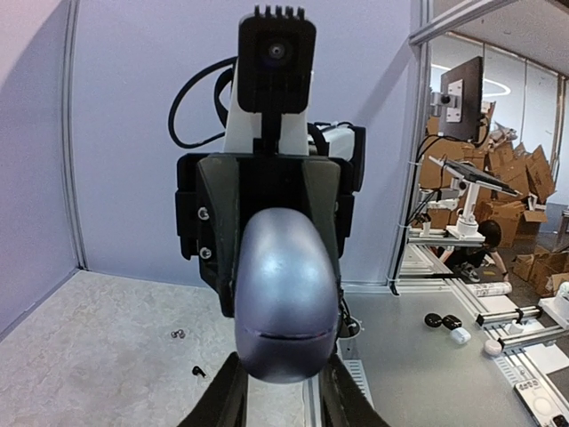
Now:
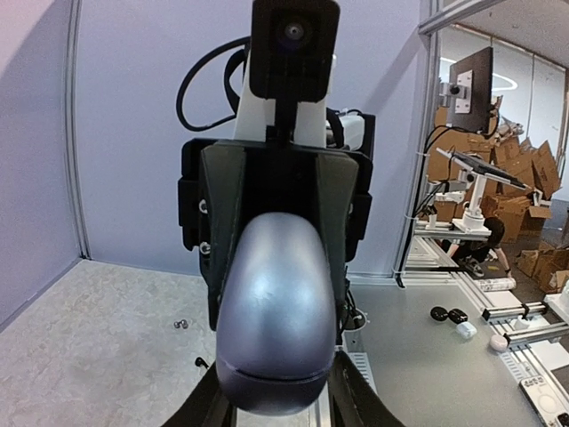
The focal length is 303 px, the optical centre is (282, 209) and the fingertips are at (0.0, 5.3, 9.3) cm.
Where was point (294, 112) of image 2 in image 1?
[279, 123]
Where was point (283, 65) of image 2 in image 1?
[268, 81]
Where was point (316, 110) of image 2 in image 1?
[299, 121]
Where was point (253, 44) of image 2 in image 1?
[240, 64]
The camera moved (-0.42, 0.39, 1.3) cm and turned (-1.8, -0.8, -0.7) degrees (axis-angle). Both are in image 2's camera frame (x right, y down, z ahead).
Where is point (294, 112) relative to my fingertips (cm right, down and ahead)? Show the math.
Same point in image 1: (279, 123)
Lens distortion: too large to triangulate
Depth by eye ≈ 14.9 cm
Right of the camera = (x - centre x) * depth / focal length = (294 - 282) * 14.9 / 303 = 0.6 cm
Down from the camera = (y - centre y) * depth / focal length = (112 - 209) * 14.9 / 303 = -4.8 cm
Offset = (right, down, depth) - fingertips = (0.6, -4.8, 14.9) - (0.0, 5.3, 9.3) = (0.6, -10.1, 5.6) cm
Between the fingers? no
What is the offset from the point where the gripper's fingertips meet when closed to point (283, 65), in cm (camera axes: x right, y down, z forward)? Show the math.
Same point in image 1: (268, 81)
Lens distortion: too large to triangulate
Depth by eye ≈ 12.3 cm
Right of the camera ≈ 0.0 cm
Down from the camera ≈ -6.3 cm
Offset = (right, down, depth) - fingertips = (0.0, -6.3, 12.3) - (0.0, 5.3, 9.3) = (0.0, -11.6, 3.0) cm
Between the fingers? no
